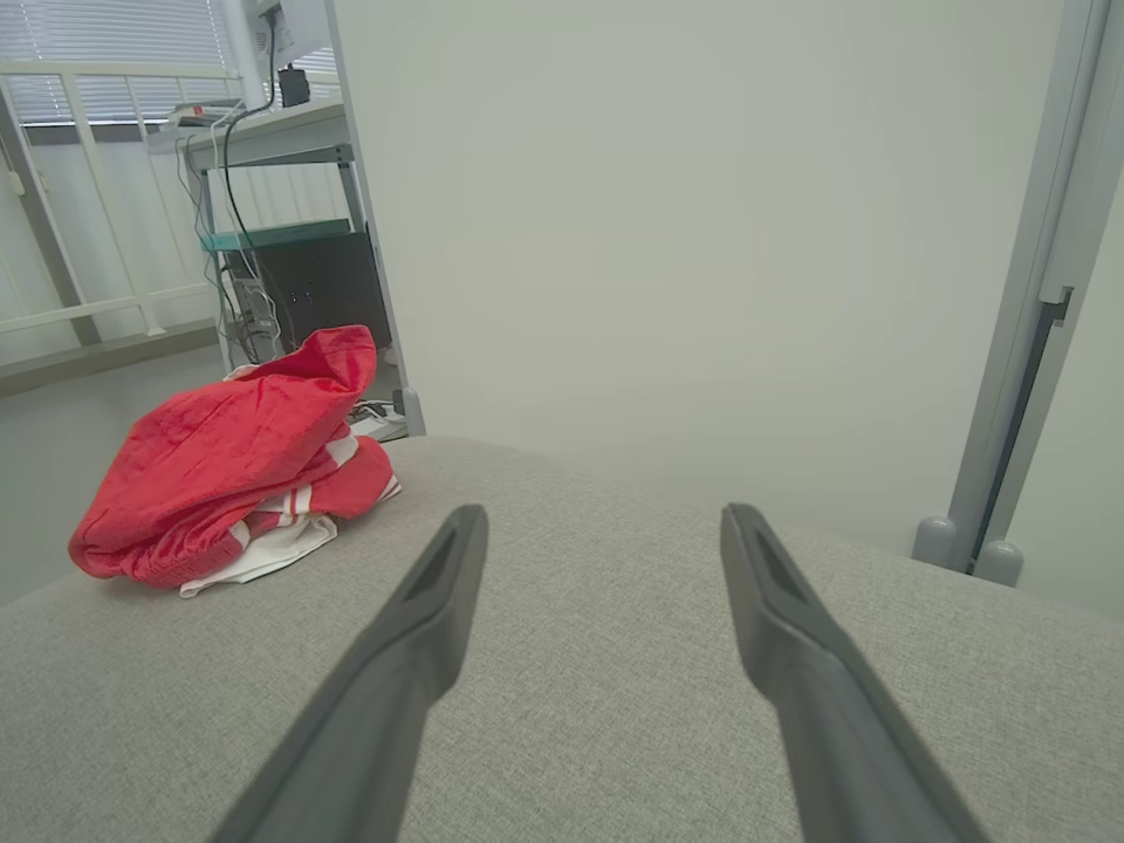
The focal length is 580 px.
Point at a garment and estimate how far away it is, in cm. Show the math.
Position in the image: (242, 458)
Endpoints: (198, 390), (258, 538)
Size in the image = √((258 - 198)² + (538 - 390)²) = 160 px
Real size ≈ 11.3 cm
Distance from the camera = focal length · real size / size in the image = 580 · 11.3 / 160 = 41.0 cm
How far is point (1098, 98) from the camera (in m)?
0.439
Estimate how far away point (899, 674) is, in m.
0.286
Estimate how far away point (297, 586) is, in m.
0.381
